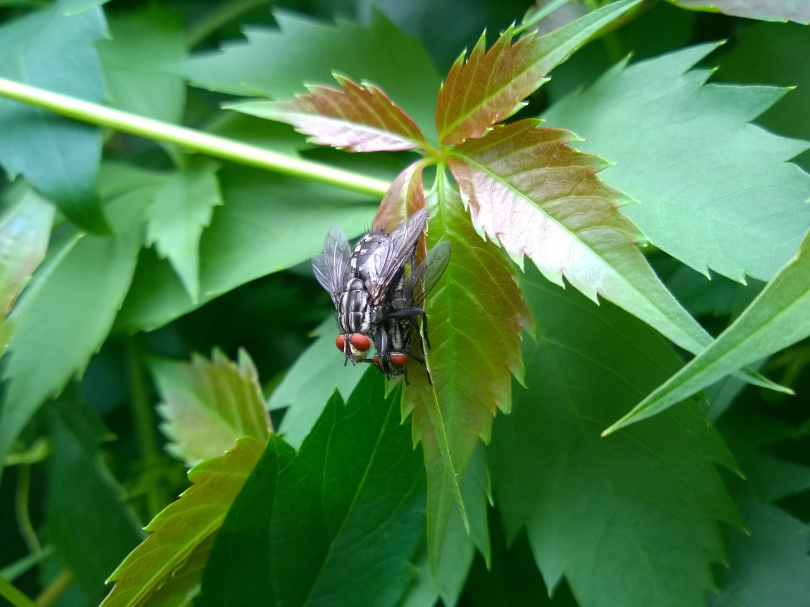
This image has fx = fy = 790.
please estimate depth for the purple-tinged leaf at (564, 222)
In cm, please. 6.5 cm
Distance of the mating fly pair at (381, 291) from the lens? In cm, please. 8.0 cm
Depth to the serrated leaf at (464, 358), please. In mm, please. 68 mm
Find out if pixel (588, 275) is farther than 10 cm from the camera no
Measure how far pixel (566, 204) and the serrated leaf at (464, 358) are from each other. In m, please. 0.016 m
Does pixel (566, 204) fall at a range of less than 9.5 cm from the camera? yes
